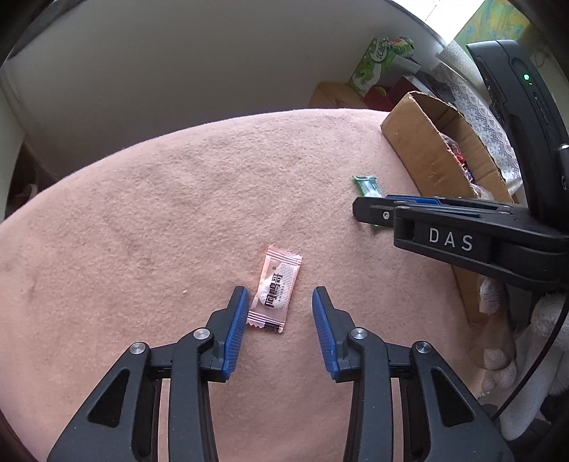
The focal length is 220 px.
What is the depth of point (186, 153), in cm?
14.4
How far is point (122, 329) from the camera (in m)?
0.097
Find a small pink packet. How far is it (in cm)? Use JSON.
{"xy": [269, 307], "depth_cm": 12.6}
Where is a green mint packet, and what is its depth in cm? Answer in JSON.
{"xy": [366, 183], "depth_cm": 17.0}
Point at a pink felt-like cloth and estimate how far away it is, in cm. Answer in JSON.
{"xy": [143, 242], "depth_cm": 11.8}
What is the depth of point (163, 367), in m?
0.062
